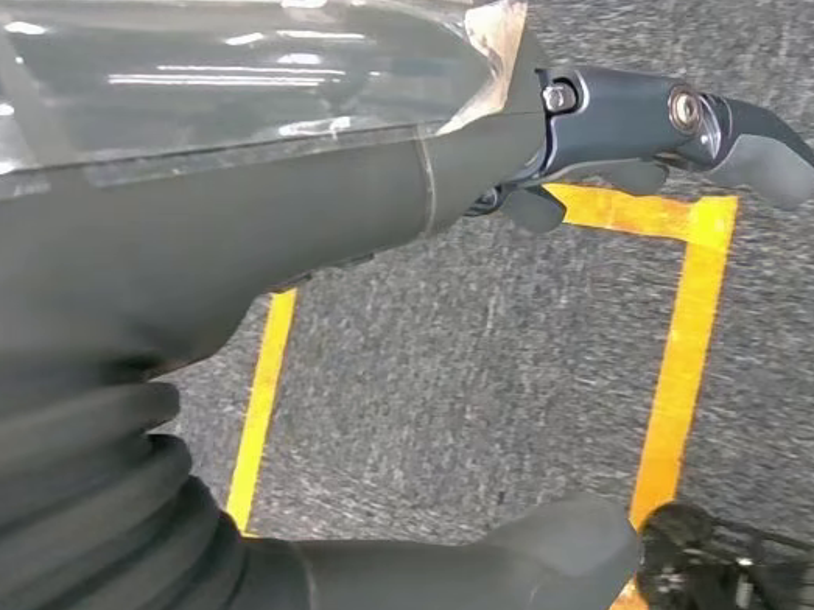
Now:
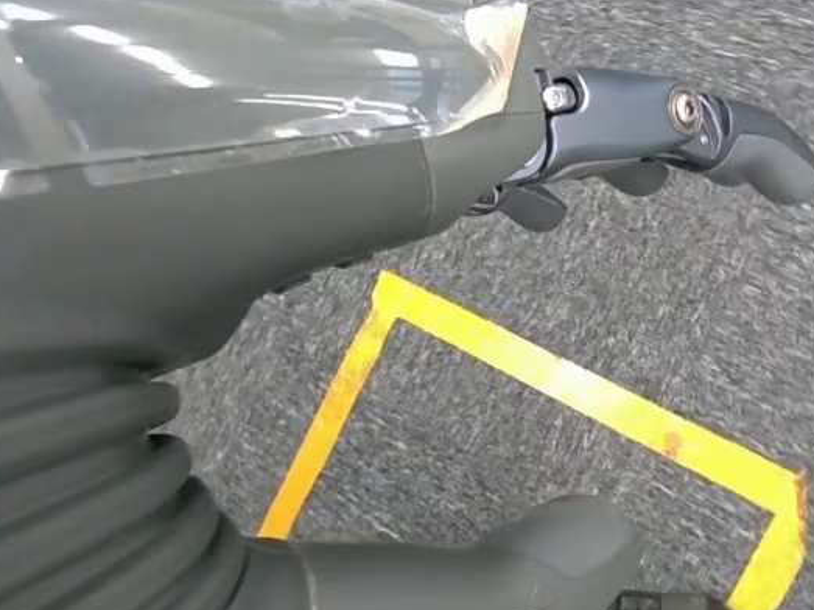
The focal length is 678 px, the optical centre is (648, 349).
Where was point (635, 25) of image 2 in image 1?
out of view
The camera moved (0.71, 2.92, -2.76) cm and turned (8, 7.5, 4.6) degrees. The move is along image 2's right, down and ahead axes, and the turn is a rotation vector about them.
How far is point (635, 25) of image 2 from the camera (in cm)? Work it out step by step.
Same point in image 1: out of view, so can't triangulate
Depth ≈ 44.4 cm
